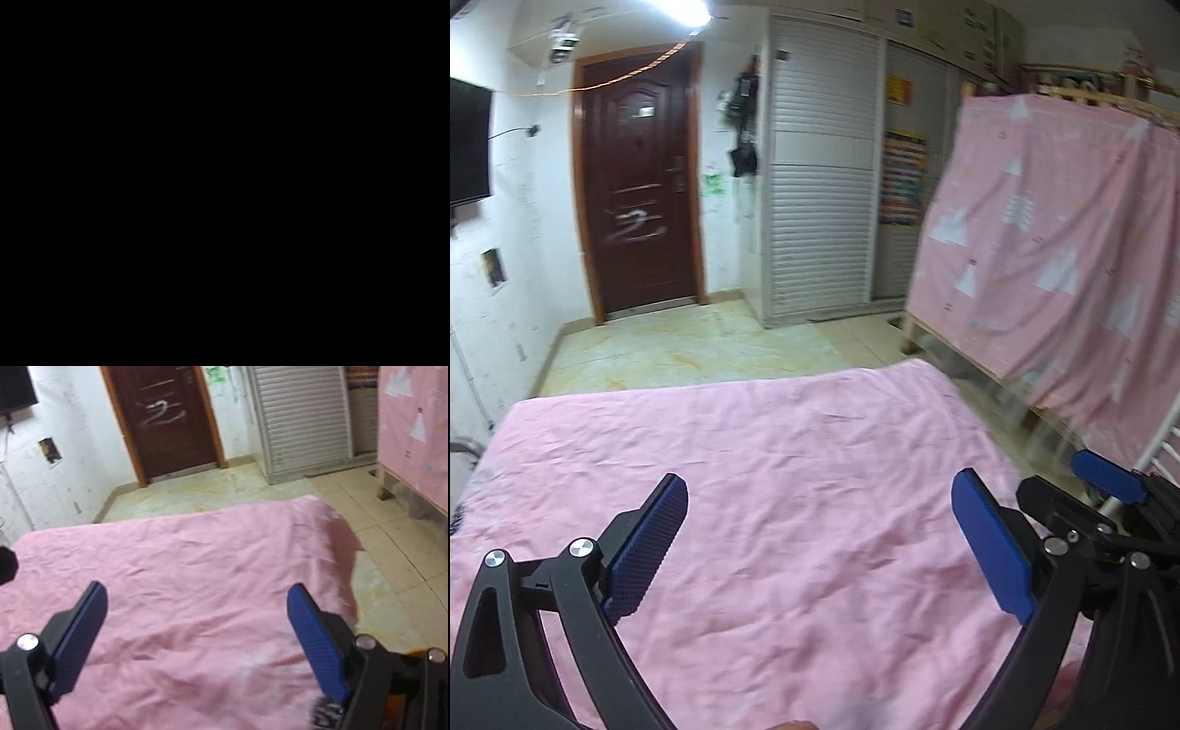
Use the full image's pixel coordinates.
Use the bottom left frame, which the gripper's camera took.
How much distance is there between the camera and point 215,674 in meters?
0.19

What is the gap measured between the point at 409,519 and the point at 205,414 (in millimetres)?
1937

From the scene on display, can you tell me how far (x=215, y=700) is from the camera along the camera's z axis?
174 millimetres

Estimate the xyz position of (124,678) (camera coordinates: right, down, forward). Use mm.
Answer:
(-80, 112, 201)

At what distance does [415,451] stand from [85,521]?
2.31 metres

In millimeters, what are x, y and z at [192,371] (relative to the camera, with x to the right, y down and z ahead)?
(-260, -1586, 2091)

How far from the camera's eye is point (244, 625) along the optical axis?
22.6cm

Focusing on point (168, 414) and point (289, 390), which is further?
point (168, 414)

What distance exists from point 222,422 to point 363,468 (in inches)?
52.82

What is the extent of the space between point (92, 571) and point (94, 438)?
8.198 ft

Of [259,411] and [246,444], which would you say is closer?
[259,411]

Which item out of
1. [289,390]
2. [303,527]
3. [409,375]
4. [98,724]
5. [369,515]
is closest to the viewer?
[98,724]

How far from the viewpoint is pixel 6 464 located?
1.12 meters

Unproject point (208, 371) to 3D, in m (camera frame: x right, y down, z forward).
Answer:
(-0.109, -1.555, 2.085)

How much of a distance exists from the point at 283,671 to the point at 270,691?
18 millimetres

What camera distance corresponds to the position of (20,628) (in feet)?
0.86

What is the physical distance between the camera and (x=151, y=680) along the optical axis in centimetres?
19.7

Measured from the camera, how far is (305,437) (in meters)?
1.92

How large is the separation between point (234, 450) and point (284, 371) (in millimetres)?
1055

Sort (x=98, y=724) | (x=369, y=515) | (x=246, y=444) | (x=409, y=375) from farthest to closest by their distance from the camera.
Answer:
(x=246, y=444)
(x=369, y=515)
(x=409, y=375)
(x=98, y=724)

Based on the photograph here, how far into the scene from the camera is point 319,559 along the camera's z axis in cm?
26.4

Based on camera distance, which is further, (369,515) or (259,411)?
(259,411)

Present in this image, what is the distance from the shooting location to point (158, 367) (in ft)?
6.73
